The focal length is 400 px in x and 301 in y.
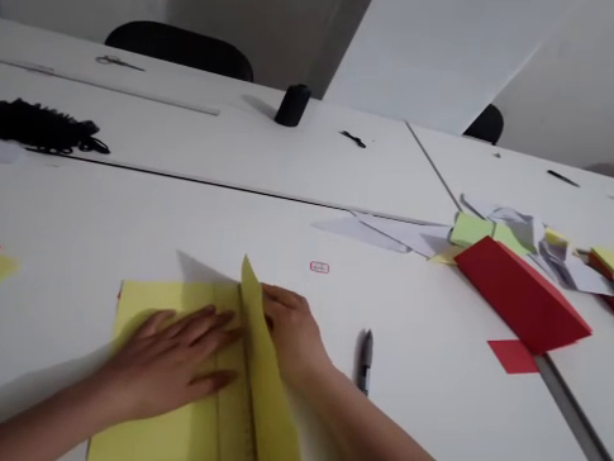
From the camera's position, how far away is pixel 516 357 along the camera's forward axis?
52.4 cm

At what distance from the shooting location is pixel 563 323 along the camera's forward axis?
55.9 cm

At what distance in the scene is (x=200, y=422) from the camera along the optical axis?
1.124 ft

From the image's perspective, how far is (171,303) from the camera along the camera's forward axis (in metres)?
0.42

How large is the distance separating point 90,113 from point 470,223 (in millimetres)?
718

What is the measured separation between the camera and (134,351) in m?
0.35

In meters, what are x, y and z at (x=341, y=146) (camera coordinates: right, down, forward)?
(0.075, -0.247, 0.884)

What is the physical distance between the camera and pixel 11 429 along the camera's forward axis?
0.878 ft

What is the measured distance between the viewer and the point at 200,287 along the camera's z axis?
0.46 metres

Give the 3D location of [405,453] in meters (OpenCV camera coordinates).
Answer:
(0.075, 0.225, 0.305)

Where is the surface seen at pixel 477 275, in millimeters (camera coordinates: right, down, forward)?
(263, 92, 620)

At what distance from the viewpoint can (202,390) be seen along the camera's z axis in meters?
0.34

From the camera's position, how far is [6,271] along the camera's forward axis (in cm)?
39.1
